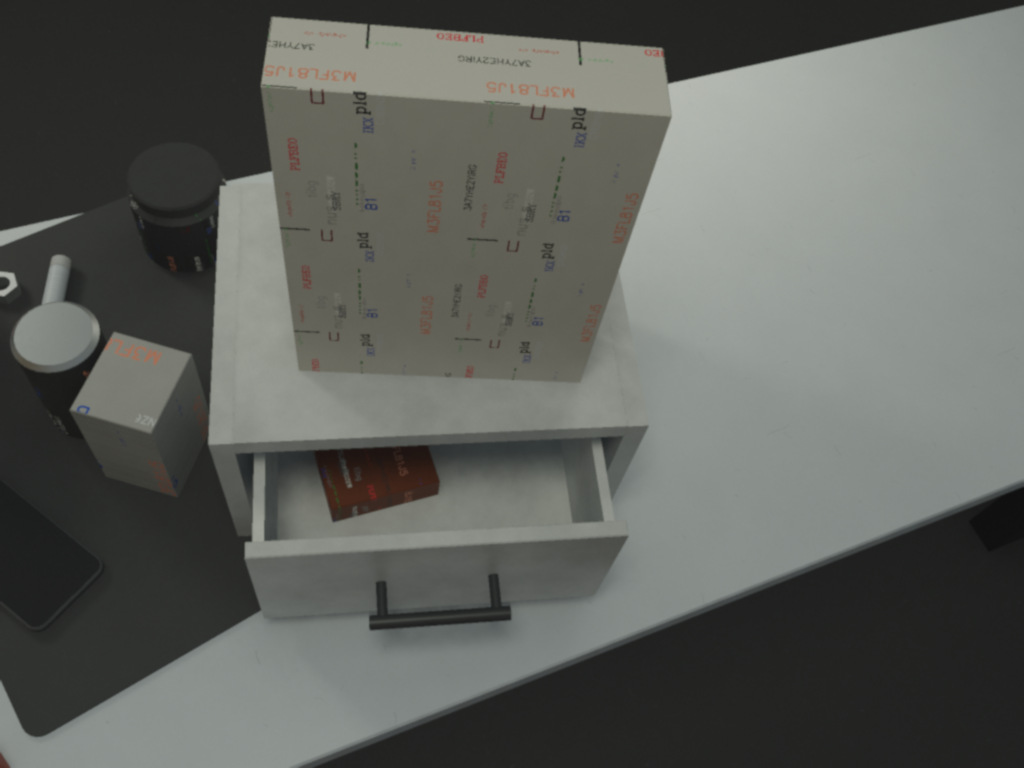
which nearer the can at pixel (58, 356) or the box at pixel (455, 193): box
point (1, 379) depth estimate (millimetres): 893
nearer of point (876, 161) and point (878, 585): point (876, 161)
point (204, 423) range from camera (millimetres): 870
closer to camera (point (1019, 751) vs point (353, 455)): point (353, 455)
